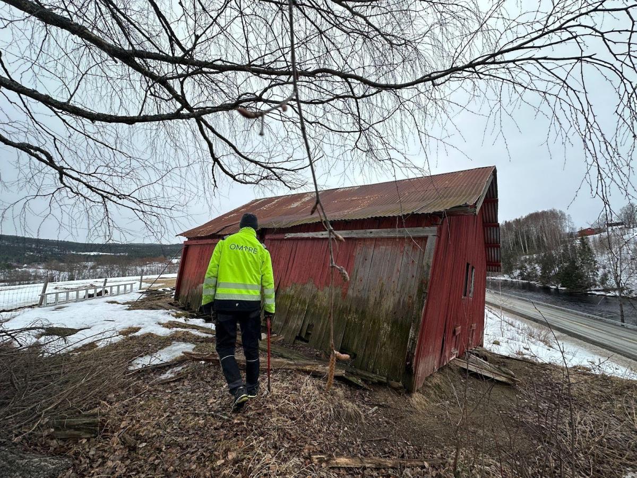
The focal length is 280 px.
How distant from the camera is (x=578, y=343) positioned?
1652 centimetres

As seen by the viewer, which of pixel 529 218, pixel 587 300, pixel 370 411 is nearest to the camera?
pixel 370 411

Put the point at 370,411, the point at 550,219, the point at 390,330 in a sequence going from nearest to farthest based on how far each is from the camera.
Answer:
the point at 370,411
the point at 390,330
the point at 550,219

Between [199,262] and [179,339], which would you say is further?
[199,262]

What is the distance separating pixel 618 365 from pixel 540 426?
16688mm

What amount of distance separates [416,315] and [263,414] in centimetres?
305

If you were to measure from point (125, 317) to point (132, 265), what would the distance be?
591 cm

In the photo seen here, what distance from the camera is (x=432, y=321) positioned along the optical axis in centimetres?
548

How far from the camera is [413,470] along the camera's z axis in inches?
117

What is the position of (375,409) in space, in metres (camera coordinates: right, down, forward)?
(0.88, 2.63, 4.27)

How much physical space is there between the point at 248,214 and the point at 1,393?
3.40 meters

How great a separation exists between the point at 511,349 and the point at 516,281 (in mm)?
39130

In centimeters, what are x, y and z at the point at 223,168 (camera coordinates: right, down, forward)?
(-146, -108, 427)

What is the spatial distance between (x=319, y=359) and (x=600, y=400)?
249 inches

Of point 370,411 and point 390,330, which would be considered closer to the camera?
point 370,411

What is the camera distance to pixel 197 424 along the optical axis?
10.3ft

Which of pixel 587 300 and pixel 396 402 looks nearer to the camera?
pixel 396 402

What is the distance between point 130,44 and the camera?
9.00 feet

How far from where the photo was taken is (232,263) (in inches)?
138

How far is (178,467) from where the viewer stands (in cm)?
259

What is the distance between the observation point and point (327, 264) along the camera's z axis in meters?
6.83

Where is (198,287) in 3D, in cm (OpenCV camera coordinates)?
(-446, 181, 1034)

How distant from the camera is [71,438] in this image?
288cm
